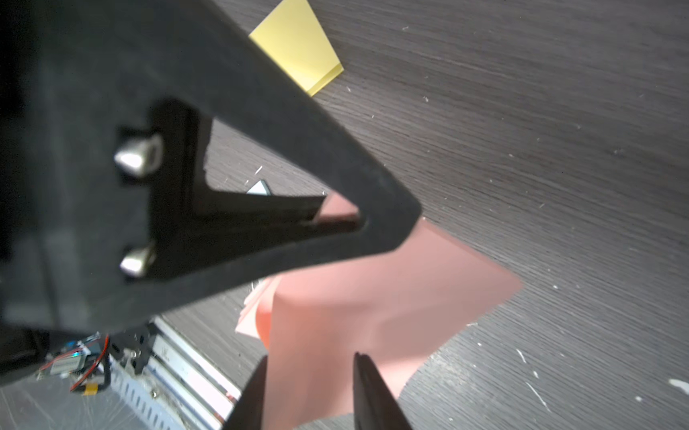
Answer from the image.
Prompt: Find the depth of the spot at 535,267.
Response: 19.5 cm

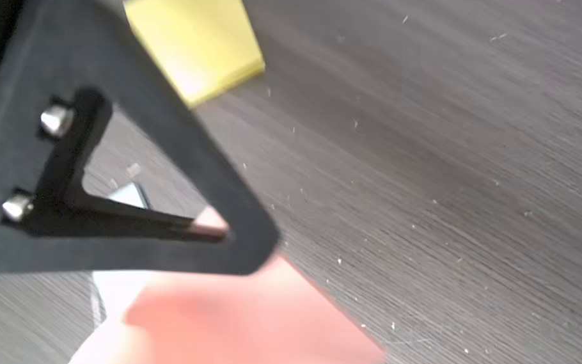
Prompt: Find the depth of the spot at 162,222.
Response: 12.6 cm

